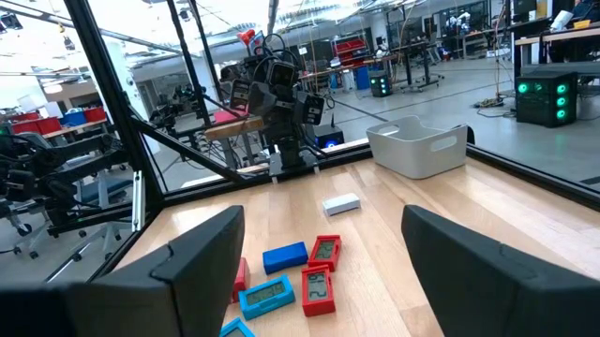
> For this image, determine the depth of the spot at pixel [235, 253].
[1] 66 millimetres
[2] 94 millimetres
2
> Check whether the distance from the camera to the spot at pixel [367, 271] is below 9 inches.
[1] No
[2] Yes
1
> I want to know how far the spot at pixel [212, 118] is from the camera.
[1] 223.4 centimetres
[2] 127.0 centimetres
1
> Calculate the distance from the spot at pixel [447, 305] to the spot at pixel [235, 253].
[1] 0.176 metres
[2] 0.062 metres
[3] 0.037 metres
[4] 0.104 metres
2
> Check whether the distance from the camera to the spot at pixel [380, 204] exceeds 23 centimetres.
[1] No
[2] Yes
2
